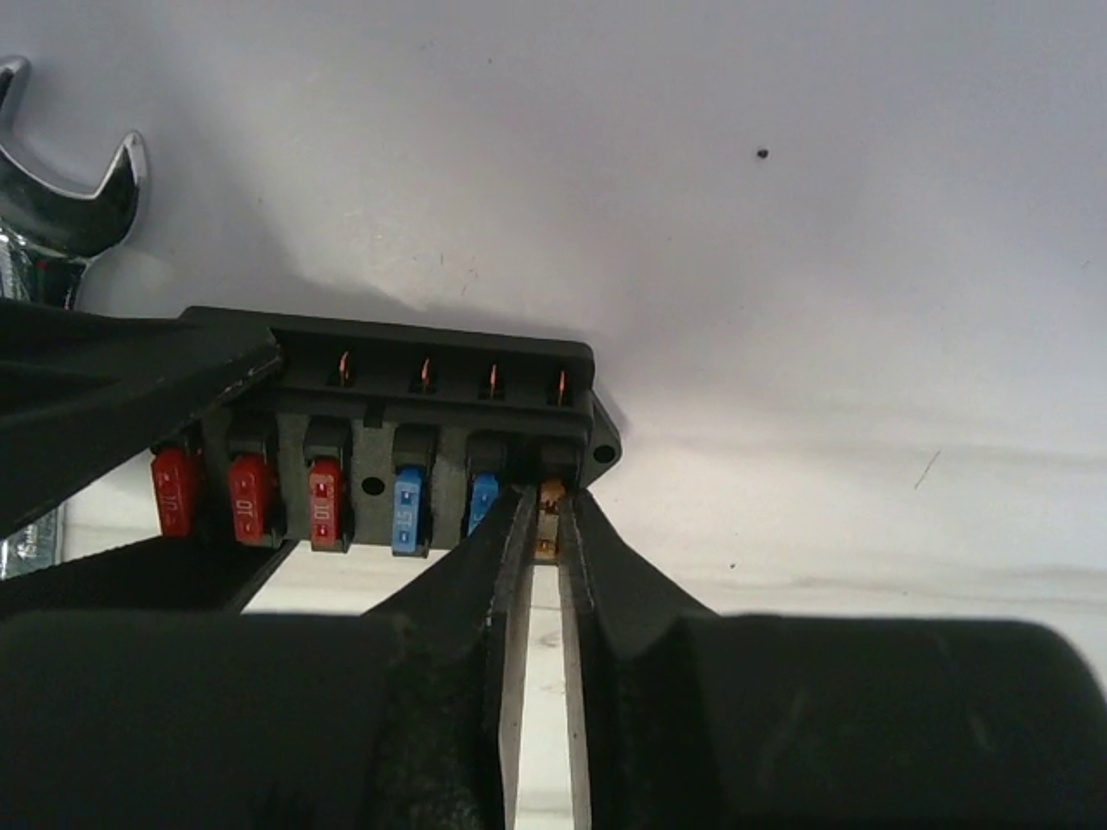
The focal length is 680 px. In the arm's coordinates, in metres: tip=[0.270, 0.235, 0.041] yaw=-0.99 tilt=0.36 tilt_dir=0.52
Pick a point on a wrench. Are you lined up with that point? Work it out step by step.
Wrench: pixel (59, 223)
Going straight down, the gripper lands at: (532, 501)
Gap right in the image ~ -0.096 m
Gap up in the image ~ 0.057 m
Image right, in the arm's axes = (cos(yaw), sin(yaw)) = (cos(-0.99), sin(-0.99)) = (0.549, -0.836)
Image up, in the arm's axes = (-sin(yaw), cos(yaw)) = (0.836, 0.549)
Move = gap right * image right + gap up * image up = -0.096 * (0.549, -0.836) + 0.057 * (0.836, 0.549) = (-0.005, 0.112) m
New position = tip + move = (0.270, 0.235) + (-0.005, 0.112) = (0.265, 0.347) m
Distance to move = sqrt((-0.005)**2 + 0.112**2) = 0.112 m
Lined up (within 0.02 m)? 0.112 >= 0.02, so no
